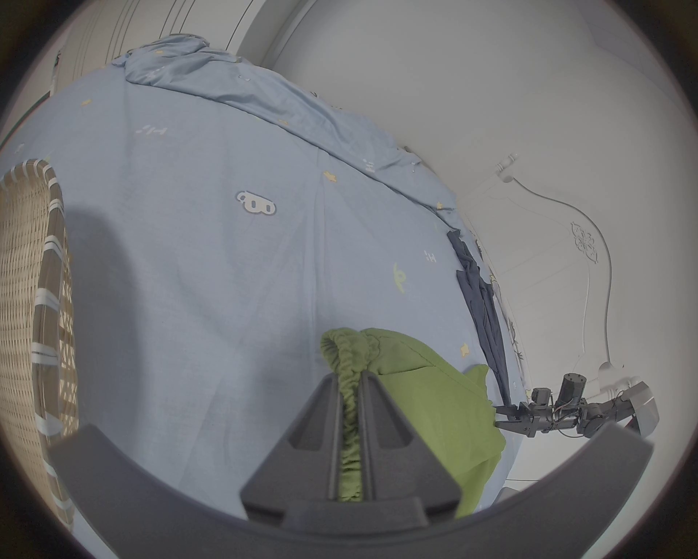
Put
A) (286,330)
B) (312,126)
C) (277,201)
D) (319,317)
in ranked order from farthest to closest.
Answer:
(312,126), (277,201), (319,317), (286,330)

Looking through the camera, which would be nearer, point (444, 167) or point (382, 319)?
point (382, 319)

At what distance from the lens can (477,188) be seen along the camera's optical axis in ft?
3.460

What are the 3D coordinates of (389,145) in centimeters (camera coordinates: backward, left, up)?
(-56.8, -14.1, 46.9)

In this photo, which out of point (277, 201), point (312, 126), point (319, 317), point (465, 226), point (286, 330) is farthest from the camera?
point (465, 226)

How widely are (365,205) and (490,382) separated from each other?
21.68 inches

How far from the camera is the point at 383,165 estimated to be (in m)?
0.478

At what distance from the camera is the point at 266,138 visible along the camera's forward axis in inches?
11.28

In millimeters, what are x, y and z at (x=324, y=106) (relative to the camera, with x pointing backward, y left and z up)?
(-381, 64, 447)

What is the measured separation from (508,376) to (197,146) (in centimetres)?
97.3

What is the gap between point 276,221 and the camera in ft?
0.720

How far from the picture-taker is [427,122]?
3.647ft

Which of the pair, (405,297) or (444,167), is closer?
(405,297)

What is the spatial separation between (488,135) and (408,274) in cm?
158.3

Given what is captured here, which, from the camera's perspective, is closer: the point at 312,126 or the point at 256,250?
the point at 256,250

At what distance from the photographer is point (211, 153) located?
19.9cm

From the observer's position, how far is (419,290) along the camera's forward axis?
0.349 meters

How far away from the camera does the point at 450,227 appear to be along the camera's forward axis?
0.746 metres

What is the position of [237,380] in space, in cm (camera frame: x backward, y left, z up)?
(-12.4, 8.8, -8.0)

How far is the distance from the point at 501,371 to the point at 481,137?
5.314 ft

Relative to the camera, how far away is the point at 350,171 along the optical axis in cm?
41.5

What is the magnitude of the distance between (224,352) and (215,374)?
0.75 inches

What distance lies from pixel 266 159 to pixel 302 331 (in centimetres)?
27.4
